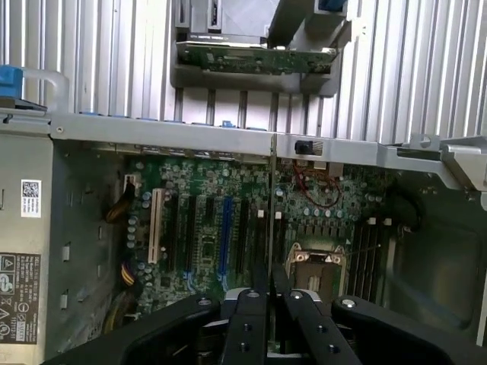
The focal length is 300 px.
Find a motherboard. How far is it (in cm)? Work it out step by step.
Position in the image: (198, 226)
Edges: (126, 234), (351, 241)
Size in the image = √((351 - 126)² + (241 - 234)²) = 225 px
Physical size ≈ 27.3 cm
Depth = focal length · physical size / size in the image = 300 · 27.3 / 225 = 36.4 cm
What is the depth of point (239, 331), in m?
0.083
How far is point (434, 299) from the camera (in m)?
0.296
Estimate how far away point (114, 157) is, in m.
0.317
